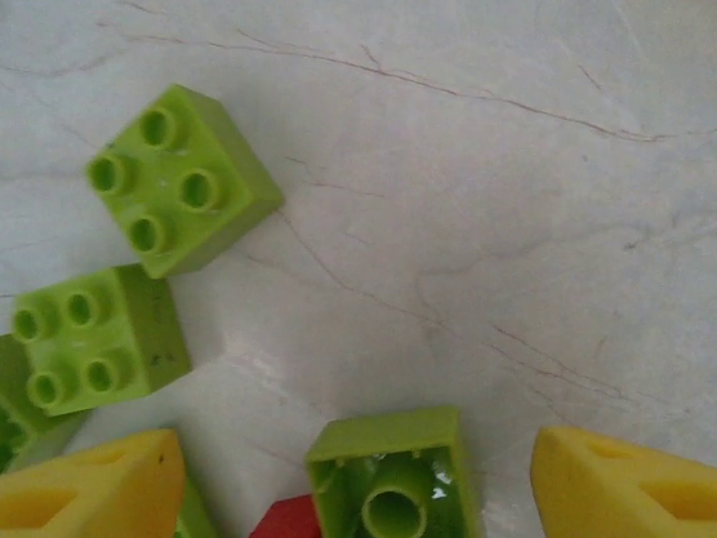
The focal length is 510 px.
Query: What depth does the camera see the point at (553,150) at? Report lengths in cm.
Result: I'd estimate 10.9 centimeters.
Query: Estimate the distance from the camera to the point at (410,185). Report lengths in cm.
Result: The camera is 11.7 centimeters from the point at (410,185).
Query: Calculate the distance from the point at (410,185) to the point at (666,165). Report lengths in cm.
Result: About 5.3 centimeters.
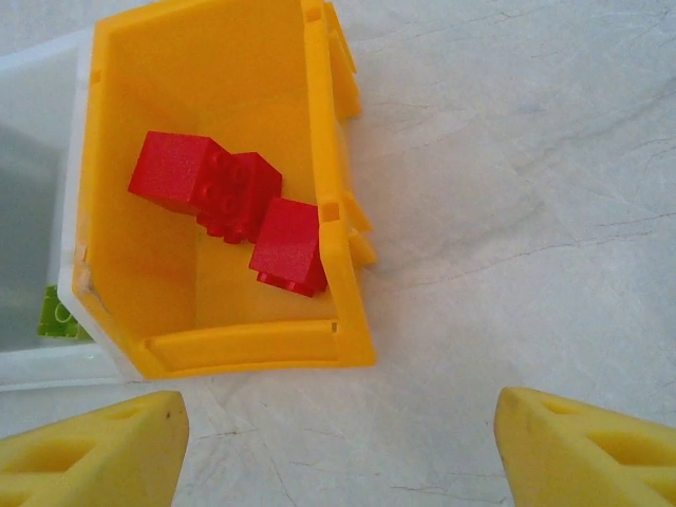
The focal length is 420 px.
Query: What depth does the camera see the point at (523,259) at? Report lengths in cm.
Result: I'd estimate 20.3 centimeters.
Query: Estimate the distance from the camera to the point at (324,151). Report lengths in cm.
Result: The camera is 15.9 centimeters from the point at (324,151).
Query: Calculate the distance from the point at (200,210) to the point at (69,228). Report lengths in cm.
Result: About 5.8 centimeters.
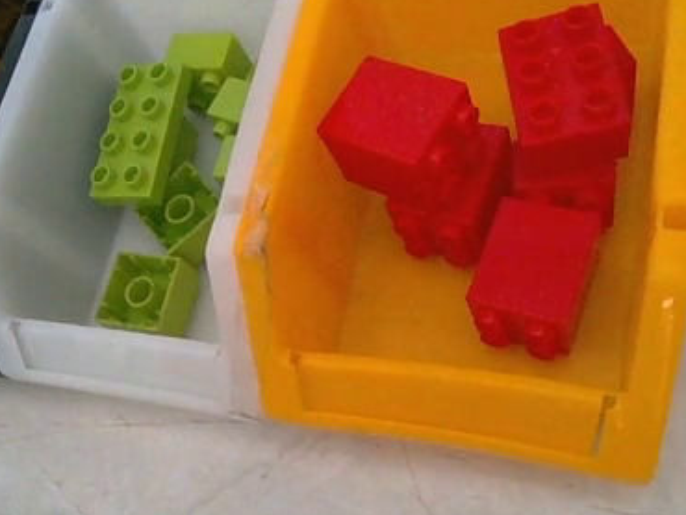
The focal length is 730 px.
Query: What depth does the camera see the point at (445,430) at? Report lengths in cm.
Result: I'd estimate 21.9 centimeters.
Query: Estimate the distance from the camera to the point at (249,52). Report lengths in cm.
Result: The camera is 33.0 centimeters from the point at (249,52).
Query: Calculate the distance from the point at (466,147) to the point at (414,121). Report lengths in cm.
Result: About 2.1 centimeters.
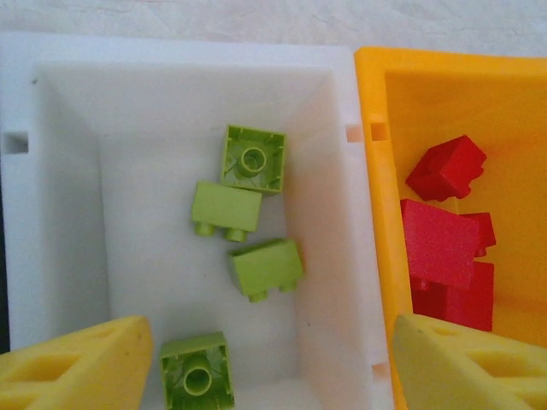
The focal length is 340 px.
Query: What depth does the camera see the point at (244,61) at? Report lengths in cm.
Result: I'd estimate 11.8 centimeters.
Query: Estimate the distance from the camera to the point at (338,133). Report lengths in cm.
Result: The camera is 12.7 centimeters from the point at (338,133).
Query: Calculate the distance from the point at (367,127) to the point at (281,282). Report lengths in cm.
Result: About 8.1 centimeters.
